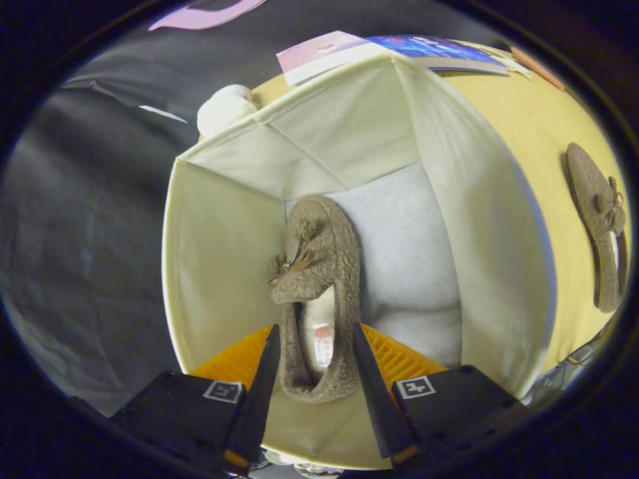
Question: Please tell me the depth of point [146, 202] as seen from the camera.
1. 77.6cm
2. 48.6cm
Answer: 2.

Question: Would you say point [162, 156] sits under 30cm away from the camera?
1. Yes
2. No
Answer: 2.

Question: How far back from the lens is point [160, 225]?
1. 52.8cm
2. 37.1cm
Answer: 1.

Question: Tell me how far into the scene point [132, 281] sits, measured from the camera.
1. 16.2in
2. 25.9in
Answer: 1.

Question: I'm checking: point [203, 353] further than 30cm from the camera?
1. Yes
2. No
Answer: 2.

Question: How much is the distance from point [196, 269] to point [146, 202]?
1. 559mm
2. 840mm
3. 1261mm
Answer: 1.

